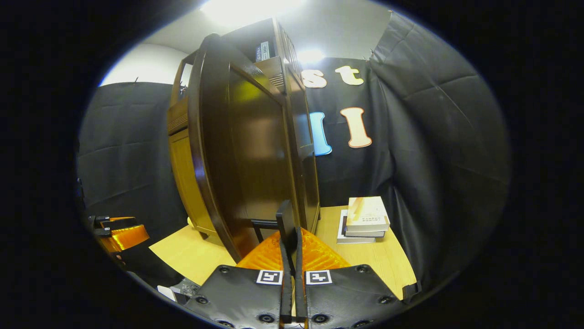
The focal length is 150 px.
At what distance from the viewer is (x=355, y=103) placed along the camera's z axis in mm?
412

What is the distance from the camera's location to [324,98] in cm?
41.4
